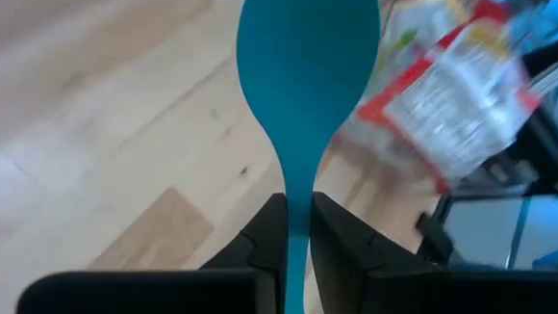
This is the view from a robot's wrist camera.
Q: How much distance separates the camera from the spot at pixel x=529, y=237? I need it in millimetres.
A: 1974 mm from the camera.
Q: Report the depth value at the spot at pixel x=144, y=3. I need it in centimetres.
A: About 24.5 cm.
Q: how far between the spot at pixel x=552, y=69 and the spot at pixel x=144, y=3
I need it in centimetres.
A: ~49.0 cm
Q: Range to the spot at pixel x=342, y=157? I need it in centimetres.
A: Around 31.1 cm.
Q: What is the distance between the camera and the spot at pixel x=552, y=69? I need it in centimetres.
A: Close to 40.6 cm.
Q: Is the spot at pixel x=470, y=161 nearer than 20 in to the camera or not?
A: yes
